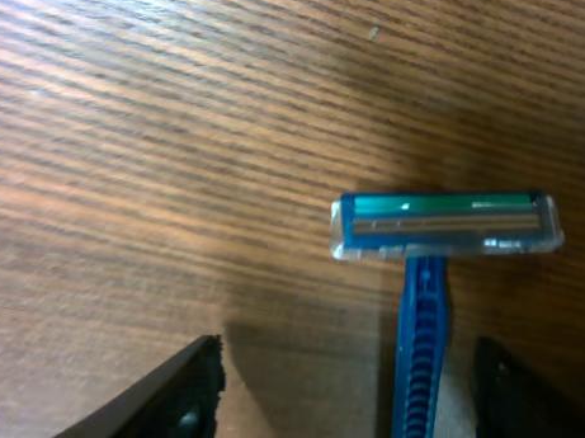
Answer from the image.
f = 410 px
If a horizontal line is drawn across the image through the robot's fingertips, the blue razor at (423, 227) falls above it.
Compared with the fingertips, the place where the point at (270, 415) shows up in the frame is lower.
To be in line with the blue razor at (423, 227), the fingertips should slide 15 mm right.
